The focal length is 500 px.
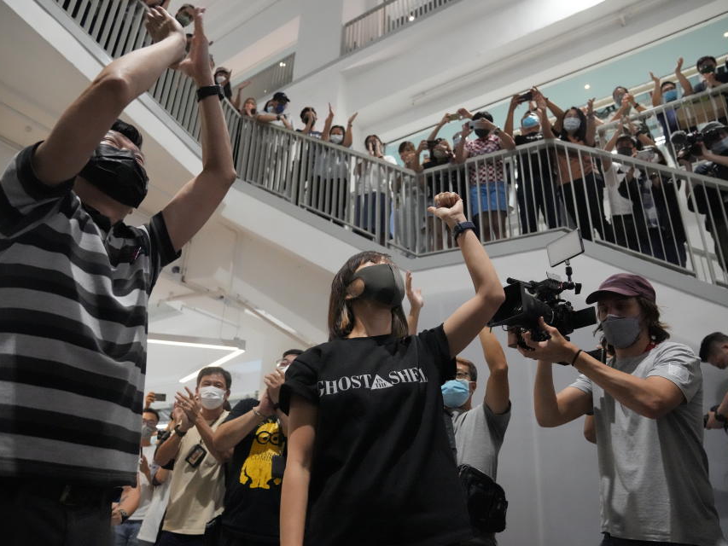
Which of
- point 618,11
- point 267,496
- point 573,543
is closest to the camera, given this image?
point 267,496

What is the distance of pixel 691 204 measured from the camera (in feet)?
15.8

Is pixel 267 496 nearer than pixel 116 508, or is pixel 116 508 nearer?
pixel 267 496

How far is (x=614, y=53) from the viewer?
8885mm

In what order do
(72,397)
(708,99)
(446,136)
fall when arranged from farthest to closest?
(446,136), (708,99), (72,397)

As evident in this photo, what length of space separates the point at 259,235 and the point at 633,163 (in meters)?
4.11

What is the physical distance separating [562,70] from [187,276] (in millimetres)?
7542

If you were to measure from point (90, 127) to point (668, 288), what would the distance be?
440cm

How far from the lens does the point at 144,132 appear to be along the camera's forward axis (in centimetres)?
529

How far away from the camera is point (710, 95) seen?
5.93 metres

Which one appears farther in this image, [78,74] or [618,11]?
[618,11]

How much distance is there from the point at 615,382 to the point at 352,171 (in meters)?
4.74

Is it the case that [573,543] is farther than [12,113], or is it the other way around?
[12,113]

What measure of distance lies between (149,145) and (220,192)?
4560 millimetres

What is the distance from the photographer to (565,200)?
16.6ft

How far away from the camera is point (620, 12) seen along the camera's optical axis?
8.61m

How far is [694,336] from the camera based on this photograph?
3.97m

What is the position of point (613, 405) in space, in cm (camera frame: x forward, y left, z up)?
(227, -111, -59)

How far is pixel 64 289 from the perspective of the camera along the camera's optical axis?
1031 mm

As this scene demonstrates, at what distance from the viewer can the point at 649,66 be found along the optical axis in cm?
874

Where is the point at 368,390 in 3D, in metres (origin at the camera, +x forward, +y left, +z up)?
(1.44, -0.01, -0.34)

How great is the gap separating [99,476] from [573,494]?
375cm

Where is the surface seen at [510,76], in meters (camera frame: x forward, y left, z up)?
(9.75, -2.82, 3.78)
